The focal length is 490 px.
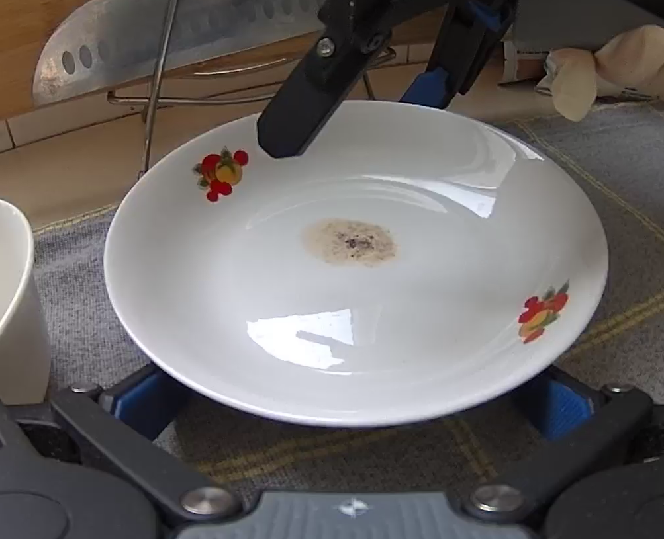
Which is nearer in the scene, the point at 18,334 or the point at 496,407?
the point at 18,334

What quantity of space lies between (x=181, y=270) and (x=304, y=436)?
73 mm

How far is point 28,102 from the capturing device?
0.711 ft

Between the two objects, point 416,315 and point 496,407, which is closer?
point 496,407

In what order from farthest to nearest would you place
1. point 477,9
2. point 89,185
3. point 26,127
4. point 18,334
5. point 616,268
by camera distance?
1. point 26,127
2. point 89,185
3. point 616,268
4. point 477,9
5. point 18,334

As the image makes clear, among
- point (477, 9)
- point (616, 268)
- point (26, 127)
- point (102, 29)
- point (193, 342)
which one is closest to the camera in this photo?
point (193, 342)

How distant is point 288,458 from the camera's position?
137mm

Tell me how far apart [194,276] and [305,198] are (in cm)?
6.6

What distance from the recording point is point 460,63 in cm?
21.2

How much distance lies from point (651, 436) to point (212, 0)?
25.8cm

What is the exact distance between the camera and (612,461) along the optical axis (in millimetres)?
73

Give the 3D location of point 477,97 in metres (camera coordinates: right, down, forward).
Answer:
(0.105, -0.124, 0.332)

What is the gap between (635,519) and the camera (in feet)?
0.162

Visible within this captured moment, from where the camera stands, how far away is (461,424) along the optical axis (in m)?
0.143

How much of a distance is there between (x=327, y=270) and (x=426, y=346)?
0.050 metres

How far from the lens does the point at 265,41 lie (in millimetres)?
244

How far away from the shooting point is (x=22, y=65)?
0.687ft

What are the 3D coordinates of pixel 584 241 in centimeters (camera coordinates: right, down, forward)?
(8.7, -0.9, 15.5)

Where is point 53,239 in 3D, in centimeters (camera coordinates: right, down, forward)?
(-13.8, -1.3, 21.9)

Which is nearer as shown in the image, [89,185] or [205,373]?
[205,373]

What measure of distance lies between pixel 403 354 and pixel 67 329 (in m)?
0.130

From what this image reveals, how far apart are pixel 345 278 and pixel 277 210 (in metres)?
0.048

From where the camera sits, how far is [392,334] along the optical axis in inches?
6.40
